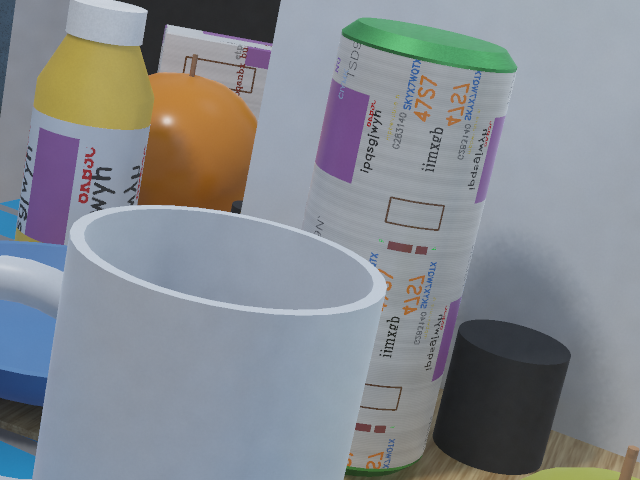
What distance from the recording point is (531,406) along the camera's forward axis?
0.406 m

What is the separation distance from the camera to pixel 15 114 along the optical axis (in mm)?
2331

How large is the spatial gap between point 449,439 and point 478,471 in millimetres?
14

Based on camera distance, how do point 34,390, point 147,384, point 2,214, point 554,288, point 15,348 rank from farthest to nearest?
point 2,214
point 554,288
point 15,348
point 34,390
point 147,384

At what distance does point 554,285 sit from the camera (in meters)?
0.447

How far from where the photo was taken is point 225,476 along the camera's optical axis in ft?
0.841

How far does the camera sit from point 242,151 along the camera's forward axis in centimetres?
56.9

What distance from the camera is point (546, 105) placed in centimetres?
43.8

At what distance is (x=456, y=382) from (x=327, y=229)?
78mm

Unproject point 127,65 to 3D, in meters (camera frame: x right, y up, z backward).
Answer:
(-0.074, 0.067, -0.487)

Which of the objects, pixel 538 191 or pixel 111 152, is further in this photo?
pixel 111 152

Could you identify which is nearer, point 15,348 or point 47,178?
point 15,348

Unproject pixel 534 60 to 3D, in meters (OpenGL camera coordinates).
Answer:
(0.074, 0.062, -0.438)

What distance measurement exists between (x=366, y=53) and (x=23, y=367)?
152mm

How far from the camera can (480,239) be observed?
45.7 cm

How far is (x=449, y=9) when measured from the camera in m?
0.449

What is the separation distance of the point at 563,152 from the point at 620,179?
22 millimetres
